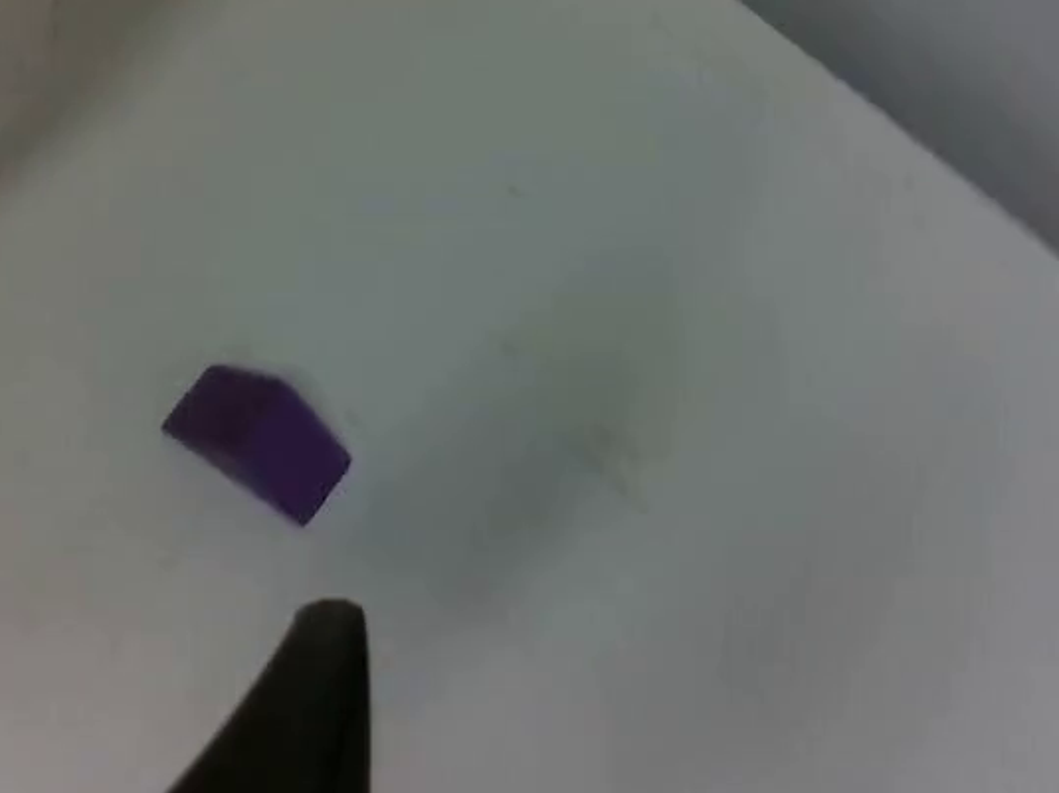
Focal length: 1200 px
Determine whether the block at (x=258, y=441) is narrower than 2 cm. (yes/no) No.
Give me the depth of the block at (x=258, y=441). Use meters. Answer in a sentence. In camera coordinates, the block at (x=258, y=441) has a depth of 0.371 m.
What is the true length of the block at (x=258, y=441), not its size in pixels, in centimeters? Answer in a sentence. The estimated length of the block at (x=258, y=441) is 5.8 cm.
